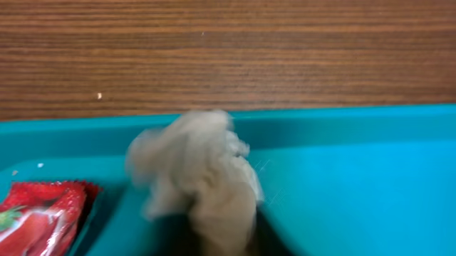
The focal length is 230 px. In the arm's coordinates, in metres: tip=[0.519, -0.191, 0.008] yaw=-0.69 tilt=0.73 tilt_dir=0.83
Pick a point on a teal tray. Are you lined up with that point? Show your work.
Teal tray: at (357, 177)
Going straight down, the gripper lands at: (226, 210)
Gap right in the picture ≈ 0.062 m
Gap up in the picture ≈ 0.014 m
Picture right, in the arm's axes = (cos(yaw), sin(yaw)) = (cos(-0.69), sin(-0.69)) = (0.771, -0.637)
Picture up, in the arm's axes = (-sin(yaw), cos(yaw)) = (0.637, 0.771)
Move = gap right × picture right + gap up × picture up = 0.062 × (0.771, -0.637) + 0.014 × (0.637, 0.771) = (0.057, -0.029) m
Goal = tip + move = (0.519, -0.191) + (0.057, -0.029) = (0.576, -0.220) m
Length of the move = √(0.057² + (-0.029)²) = 0.064 m
Lined up (within 0.02 m)? 0.064 ≥ 0.02, so no
